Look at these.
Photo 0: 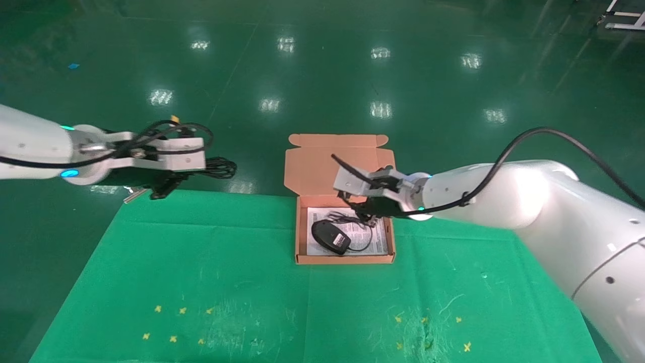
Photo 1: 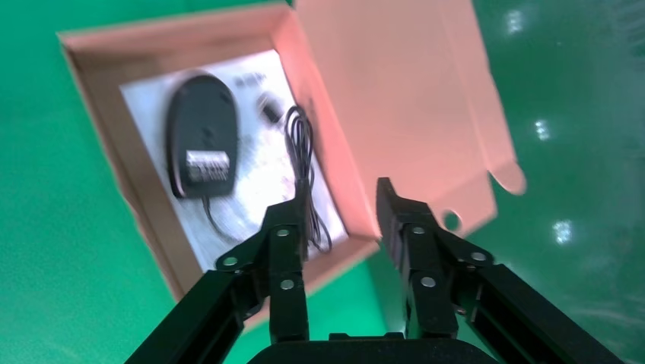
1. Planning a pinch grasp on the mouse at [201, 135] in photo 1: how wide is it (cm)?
6.1 centimeters
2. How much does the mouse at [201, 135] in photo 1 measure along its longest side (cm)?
11.1 centimeters
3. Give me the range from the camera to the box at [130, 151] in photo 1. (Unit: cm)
27.9 centimeters
